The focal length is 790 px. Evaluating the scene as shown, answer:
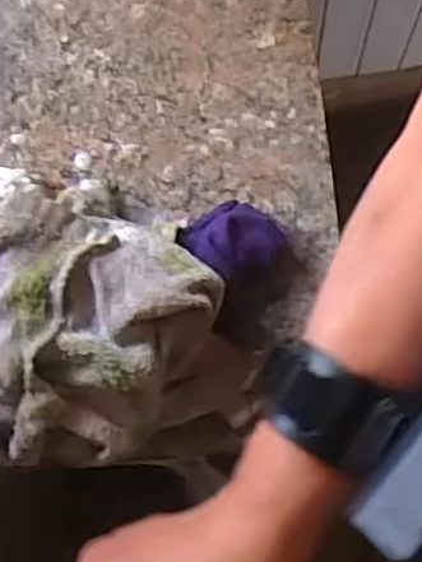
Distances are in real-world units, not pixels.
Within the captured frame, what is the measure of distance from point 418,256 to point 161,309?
0.522ft

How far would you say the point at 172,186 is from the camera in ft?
1.606

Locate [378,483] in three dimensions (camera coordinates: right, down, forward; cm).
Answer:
(6.0, 7.2, 29.0)

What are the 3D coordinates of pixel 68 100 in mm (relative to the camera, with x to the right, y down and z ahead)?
(-93, -118, 507)

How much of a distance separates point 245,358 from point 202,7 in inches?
9.30

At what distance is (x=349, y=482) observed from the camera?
0.314 meters

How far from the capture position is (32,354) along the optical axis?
40.4 centimetres

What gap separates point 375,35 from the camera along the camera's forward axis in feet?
3.240

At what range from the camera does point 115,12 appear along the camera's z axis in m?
0.519

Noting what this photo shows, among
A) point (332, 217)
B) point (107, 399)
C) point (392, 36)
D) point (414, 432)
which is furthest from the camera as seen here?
point (392, 36)

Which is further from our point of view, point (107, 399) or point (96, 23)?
point (96, 23)

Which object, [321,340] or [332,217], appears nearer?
[321,340]

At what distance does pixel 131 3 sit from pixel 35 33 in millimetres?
68

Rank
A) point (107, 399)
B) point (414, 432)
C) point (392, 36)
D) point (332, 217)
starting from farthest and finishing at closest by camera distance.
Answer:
1. point (392, 36)
2. point (332, 217)
3. point (107, 399)
4. point (414, 432)

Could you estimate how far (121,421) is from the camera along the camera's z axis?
432mm

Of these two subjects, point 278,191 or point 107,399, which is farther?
point 278,191

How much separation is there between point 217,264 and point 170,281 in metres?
0.037

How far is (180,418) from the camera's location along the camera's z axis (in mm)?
454

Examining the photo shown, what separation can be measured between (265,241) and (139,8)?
190mm

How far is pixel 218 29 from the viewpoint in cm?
50.9

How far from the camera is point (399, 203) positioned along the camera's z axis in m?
0.294

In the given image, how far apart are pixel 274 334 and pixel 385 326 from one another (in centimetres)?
16.7

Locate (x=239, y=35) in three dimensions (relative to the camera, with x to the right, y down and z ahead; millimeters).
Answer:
(19, -163, 508)
